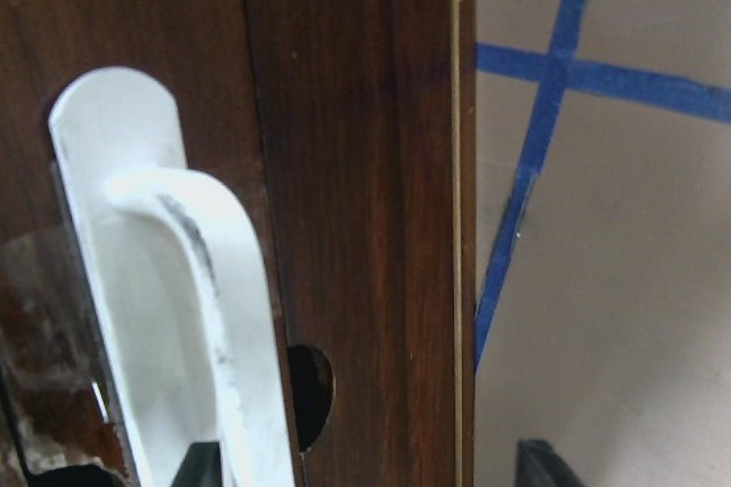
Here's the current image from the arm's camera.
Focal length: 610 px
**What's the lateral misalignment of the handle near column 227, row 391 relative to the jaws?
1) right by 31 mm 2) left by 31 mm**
2

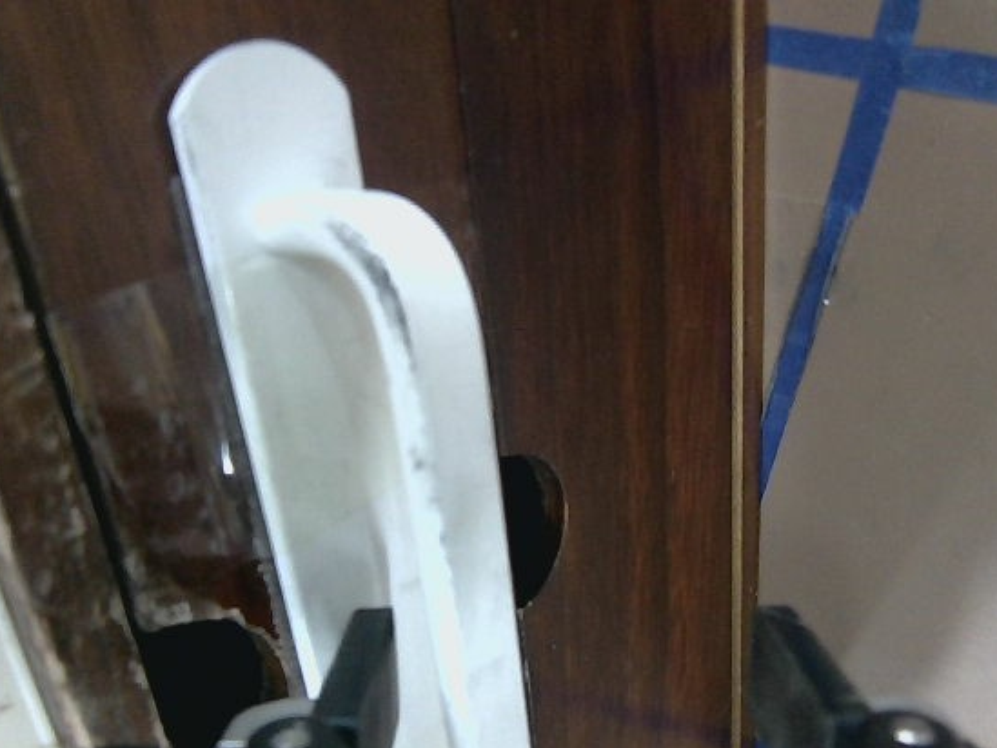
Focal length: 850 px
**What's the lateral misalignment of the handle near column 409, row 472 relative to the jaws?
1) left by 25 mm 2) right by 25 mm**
1

